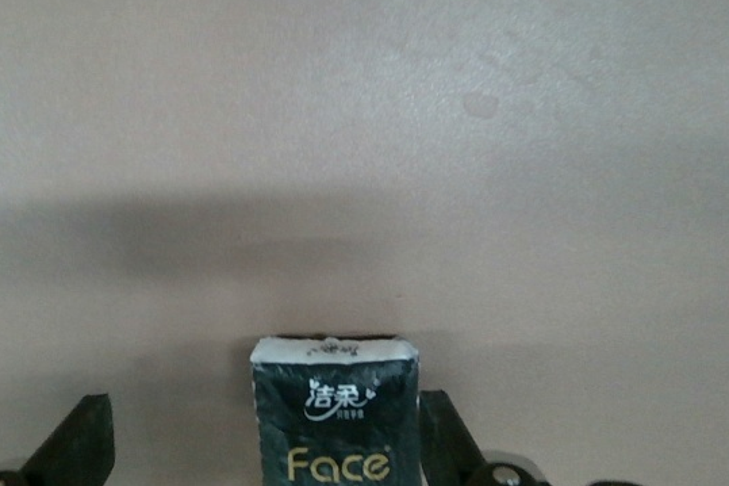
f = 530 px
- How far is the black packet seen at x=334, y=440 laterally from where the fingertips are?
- 0.021 metres right
